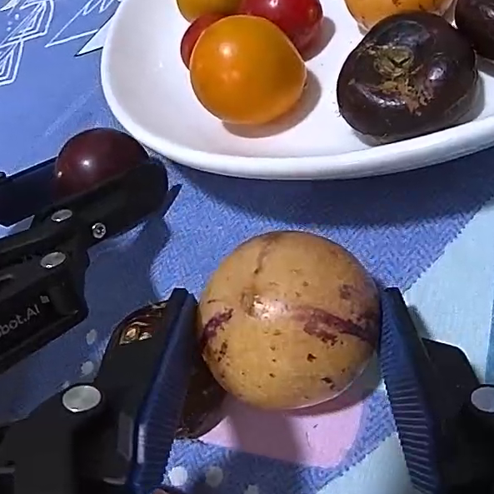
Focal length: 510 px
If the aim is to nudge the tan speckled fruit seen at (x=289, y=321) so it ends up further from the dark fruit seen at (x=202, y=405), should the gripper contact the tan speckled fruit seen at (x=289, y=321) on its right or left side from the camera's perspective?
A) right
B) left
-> B
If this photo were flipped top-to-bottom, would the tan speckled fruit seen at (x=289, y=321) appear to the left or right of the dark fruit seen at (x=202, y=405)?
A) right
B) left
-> A
